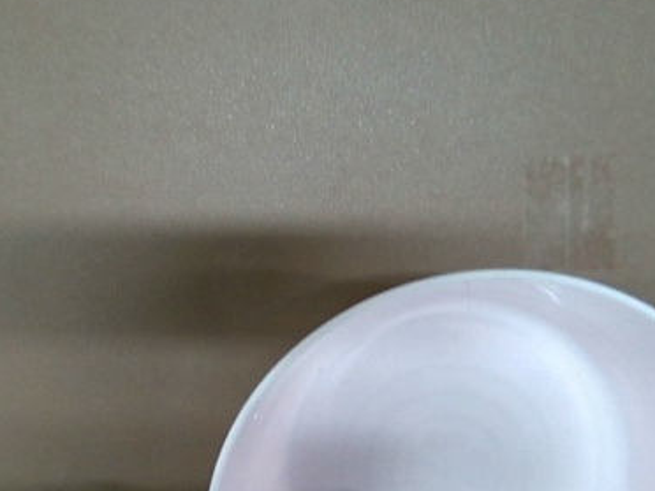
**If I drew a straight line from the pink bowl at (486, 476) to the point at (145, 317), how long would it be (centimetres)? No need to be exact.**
Approximately 10 centimetres

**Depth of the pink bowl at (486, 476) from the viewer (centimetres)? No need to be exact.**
Approximately 19 centimetres

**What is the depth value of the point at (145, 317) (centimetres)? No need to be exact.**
Approximately 18 centimetres

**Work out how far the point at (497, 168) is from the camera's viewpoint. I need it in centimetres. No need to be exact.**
Approximately 18 centimetres

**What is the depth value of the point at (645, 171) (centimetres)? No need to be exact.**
Approximately 18 centimetres

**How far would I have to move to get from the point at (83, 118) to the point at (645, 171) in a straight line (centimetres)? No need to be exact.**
Approximately 14 centimetres

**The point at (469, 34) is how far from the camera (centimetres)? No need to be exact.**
Approximately 18 centimetres

